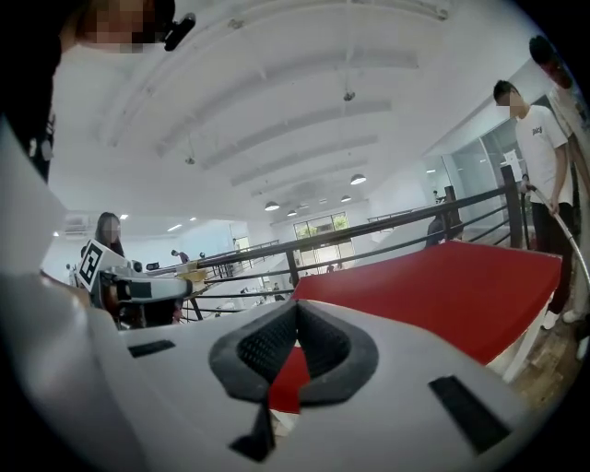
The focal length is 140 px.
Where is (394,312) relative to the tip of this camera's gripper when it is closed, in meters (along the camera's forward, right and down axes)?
(0.286, 0.355, 0.234)

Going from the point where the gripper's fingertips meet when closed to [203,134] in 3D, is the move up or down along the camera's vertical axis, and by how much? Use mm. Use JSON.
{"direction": "up", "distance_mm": 2293}

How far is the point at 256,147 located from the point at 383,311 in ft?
14.444

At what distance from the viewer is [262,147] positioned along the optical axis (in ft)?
12.011

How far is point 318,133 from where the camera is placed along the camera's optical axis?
3.499 meters

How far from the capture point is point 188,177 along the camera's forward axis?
11.670 ft

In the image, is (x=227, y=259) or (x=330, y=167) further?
(x=330, y=167)

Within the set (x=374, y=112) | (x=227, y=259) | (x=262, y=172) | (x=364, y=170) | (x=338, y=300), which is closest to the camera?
(x=338, y=300)

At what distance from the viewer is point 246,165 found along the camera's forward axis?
14.188 feet

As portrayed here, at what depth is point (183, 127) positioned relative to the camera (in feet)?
6.506

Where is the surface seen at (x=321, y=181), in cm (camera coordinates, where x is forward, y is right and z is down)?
(624.9, 117.6, -236.7)

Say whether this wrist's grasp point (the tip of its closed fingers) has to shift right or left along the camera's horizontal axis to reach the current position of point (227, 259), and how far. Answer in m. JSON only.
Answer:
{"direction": "left", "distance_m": 0.670}

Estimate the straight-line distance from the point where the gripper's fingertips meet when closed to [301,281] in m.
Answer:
0.873

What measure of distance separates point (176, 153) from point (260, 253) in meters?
3.652

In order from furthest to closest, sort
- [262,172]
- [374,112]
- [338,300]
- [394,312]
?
[262,172] → [374,112] → [338,300] → [394,312]

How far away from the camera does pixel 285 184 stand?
5.880 meters

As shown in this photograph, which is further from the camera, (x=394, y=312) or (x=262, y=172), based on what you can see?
(x=262, y=172)

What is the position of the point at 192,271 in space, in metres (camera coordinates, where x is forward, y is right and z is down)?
(1.244, -1.106, 0.426)

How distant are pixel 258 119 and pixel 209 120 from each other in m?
1.089

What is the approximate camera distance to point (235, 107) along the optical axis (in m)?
2.081

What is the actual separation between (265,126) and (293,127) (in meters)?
0.759

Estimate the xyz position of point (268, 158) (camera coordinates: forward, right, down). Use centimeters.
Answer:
(425.8, -91.4, -244.3)

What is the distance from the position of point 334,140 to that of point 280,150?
5.765 ft

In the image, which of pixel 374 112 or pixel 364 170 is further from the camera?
pixel 364 170

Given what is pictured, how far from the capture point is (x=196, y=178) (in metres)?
3.842

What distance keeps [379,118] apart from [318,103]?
1926mm

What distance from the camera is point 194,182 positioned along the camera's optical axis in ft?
12.733
